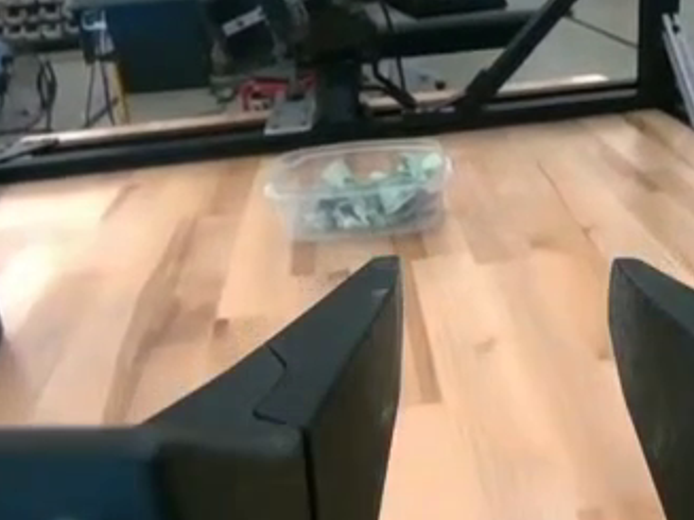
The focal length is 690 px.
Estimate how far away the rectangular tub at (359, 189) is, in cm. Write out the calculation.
Physical span ≈ 11.6 cm
Edges: (271, 197), (446, 182)
Span in pixels = √((446 − 271)² + (197 − 182)²) = 176 px
Distance from the camera = focal length × physical span ÷ span in pixels = 690 × 11.6 ÷ 176 = 45.5 cm
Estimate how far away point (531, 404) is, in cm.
28.8
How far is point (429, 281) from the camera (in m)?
0.370
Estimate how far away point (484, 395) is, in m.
0.293
